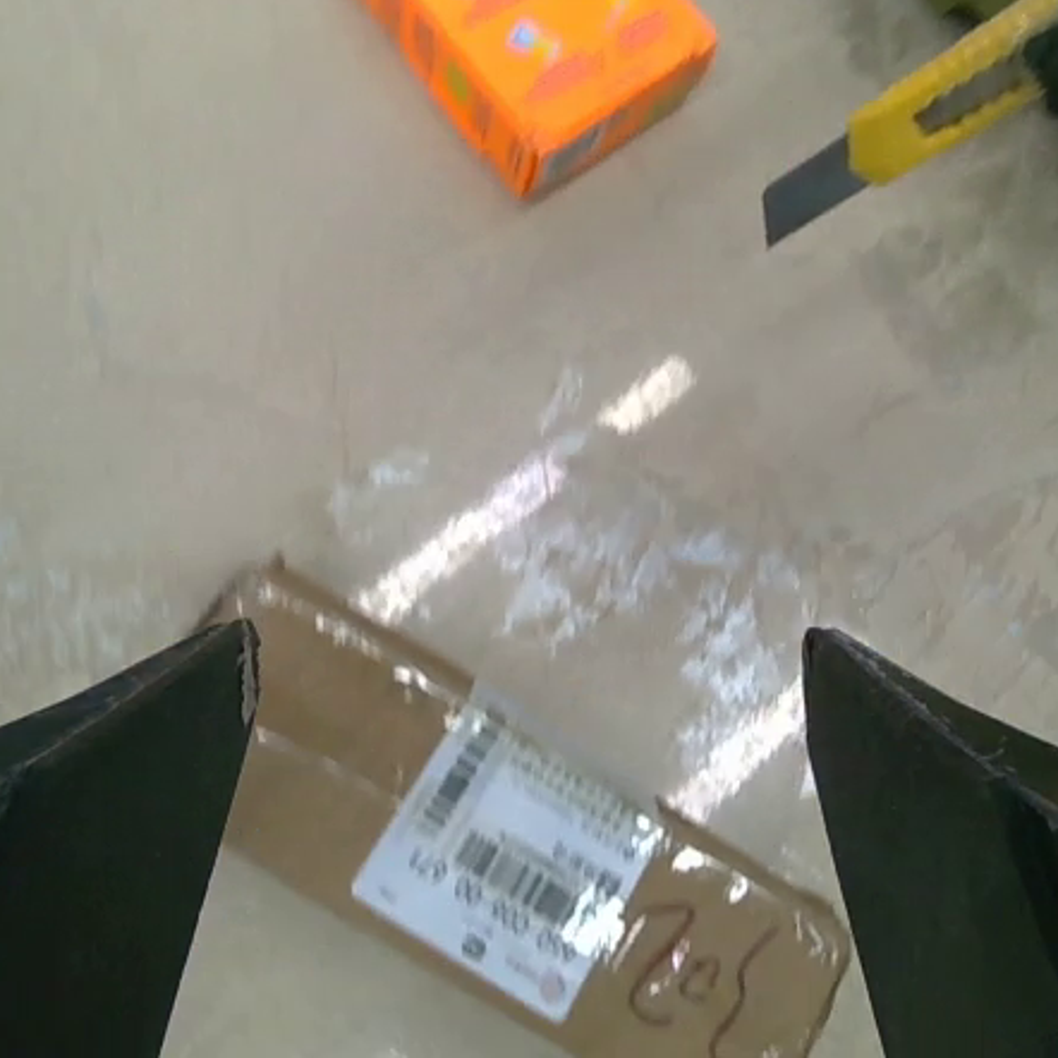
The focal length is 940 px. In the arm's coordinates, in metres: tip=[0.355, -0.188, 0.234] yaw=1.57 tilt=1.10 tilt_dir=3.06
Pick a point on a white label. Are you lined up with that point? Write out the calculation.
White label: pixel (511, 865)
Where the gripper would land if lowered vertically: (466, 686)
Error right in the image ≈ 0.015 m
Error up in the image ≈ -0.054 m
Image right, in the arm's axes = (cos(yaw), sin(yaw)) = (cos(1.57), sin(1.57)) = (0.001, 1.000)
Image up, in the arm's axes = (-sin(yaw), cos(yaw)) = (-1.000, 0.001)
Move = error right · image right + error up · image up = 0.015 · (0.001, 1.000) + (-0.054) · (-1.000, 0.001) = (0.054, 0.015) m
Goal = tip + move = (0.355, -0.188) + (0.054, 0.015) = (0.409, -0.173) m
Distance to move = √(0.054² + 0.015²) = 0.056 m
Lined up (within 0.02 m)? 0.056 ≥ 0.02, so no
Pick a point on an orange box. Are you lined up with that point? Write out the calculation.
Orange box: pixel (544, 22)
Where the gripper would land if lowered vertically: (466, 686)
Error right in the image ≈ 0.024 m
Error up in the image ≈ 0.270 m
Image right, in the arm's axes = (cos(yaw), sin(yaw)) = (cos(1.57), sin(1.57)) = (0.001, 1.000)
Image up, in the arm's axes = (-sin(yaw), cos(yaw)) = (-1.000, 0.001)
Move = error right · image right + error up · image up = 0.024 · (0.001, 1.000) + 0.270 · (-1.000, 0.001) = (-0.270, 0.024) m
Goal = tip + move = (0.355, -0.188) + (-0.270, 0.024) = (0.085, -0.164) m
Distance to move = √((-0.270)² + 0.024²) = 0.271 m
Lined up (within 0.02 m)? 0.271 ≥ 0.02, so no
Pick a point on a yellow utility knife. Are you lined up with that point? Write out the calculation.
Yellow utility knife: pixel (980, 82)
Where the gripper would land if lowered vertically: (466, 686)
Error right in the image ≈ 0.103 m
Error up in the image ≈ 0.129 m
Image right, in the arm's axes = (cos(yaw), sin(yaw)) = (cos(1.57), sin(1.57)) = (0.001, 1.000)
Image up, in the arm's axes = (-sin(yaw), cos(yaw)) = (-1.000, 0.001)
Move = error right · image right + error up · image up = 0.103 · (0.001, 1.000) + 0.129 · (-1.000, 0.001) = (-0.129, 0.103) m
Goal = tip + move = (0.355, -0.188) + (-0.129, 0.103) = (0.226, -0.085) m
Distance to move = √((-0.129)² + 0.103²) = 0.165 m
Lined up (within 0.02 m)? 0.165 ≥ 0.02, so no
